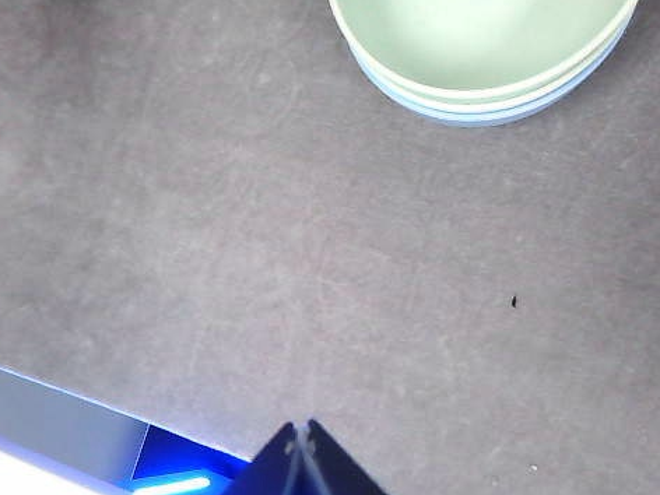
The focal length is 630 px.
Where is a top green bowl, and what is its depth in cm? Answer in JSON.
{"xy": [445, 39], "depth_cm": 34.4}
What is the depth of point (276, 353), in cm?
36.7
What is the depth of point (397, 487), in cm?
34.5
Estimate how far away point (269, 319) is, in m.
0.370
